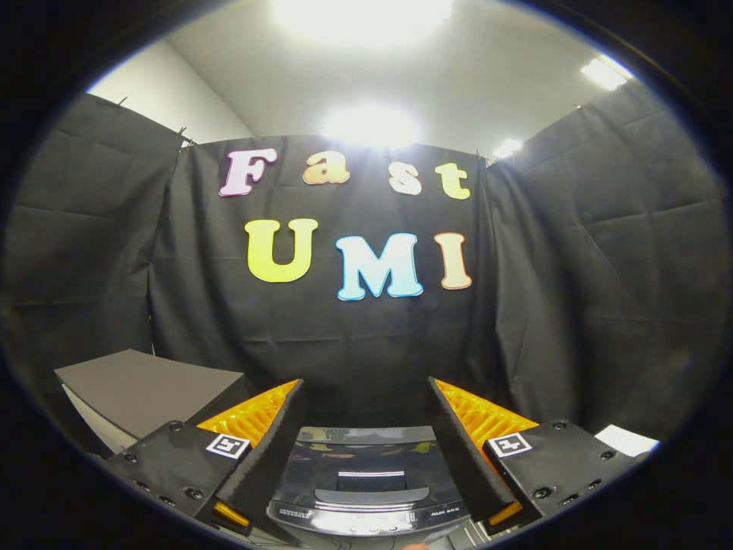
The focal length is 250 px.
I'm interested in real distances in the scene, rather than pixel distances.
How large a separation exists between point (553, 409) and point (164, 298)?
5.630ft

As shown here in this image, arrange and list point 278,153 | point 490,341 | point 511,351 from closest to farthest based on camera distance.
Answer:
point 511,351 < point 490,341 < point 278,153

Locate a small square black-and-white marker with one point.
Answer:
[227,446]

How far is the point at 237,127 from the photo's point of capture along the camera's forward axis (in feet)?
6.703

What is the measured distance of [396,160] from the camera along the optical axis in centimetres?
125.8

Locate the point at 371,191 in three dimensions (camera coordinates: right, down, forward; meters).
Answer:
(0.023, -0.471, 1.165)

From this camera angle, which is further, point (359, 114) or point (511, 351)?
point (359, 114)

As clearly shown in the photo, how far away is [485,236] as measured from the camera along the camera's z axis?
119.3cm

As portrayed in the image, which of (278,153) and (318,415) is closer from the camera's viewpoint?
(318,415)

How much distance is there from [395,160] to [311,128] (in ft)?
6.762

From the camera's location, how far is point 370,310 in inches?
40.95

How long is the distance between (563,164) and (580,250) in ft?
1.475

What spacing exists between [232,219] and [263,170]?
1.108ft

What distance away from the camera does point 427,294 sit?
3.586ft

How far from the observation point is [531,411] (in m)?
0.711

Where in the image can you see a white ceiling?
(486, 84)

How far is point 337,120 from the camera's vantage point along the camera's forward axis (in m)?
2.408

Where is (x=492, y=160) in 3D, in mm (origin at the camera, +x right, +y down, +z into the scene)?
(864, -924, 1412)

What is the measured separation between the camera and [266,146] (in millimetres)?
1130

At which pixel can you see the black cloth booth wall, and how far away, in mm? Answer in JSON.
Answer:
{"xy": [365, 335], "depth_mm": 1016}
